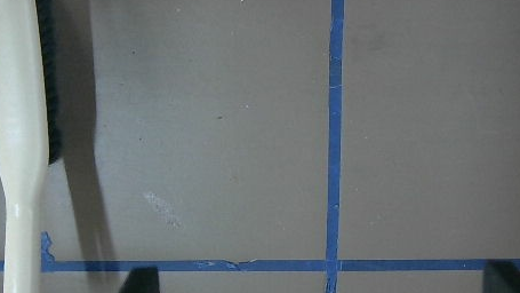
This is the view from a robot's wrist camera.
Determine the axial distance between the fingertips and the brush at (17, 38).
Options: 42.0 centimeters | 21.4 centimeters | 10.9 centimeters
21.4 centimeters
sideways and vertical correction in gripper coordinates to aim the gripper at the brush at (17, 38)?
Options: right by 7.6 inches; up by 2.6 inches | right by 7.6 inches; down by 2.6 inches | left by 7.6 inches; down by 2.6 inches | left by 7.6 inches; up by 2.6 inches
left by 7.6 inches; up by 2.6 inches
